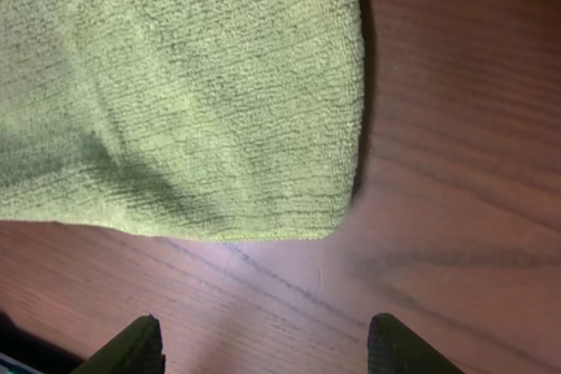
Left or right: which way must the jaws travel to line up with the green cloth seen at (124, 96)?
Left.
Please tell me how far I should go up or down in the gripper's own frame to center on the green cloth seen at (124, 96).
0.027 m up.
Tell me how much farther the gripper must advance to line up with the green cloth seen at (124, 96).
0.142 m.
